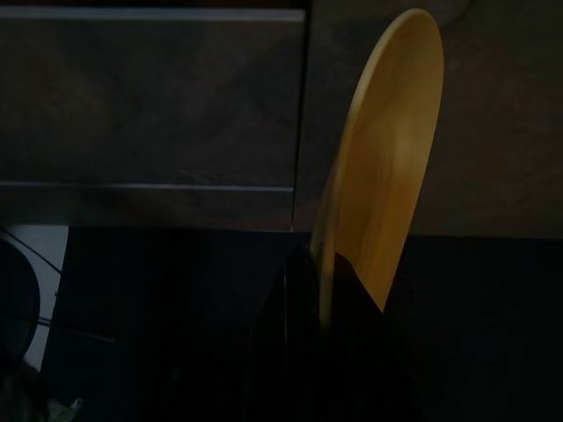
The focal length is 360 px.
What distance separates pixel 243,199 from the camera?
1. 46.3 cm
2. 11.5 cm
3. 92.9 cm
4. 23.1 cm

1

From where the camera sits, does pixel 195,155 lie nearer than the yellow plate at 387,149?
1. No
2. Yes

1

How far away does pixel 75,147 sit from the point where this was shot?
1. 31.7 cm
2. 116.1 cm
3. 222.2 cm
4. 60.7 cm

1

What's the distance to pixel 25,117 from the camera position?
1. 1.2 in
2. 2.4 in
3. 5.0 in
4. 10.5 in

4

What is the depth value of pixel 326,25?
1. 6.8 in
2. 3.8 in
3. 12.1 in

1

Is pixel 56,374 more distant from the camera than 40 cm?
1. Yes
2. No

1

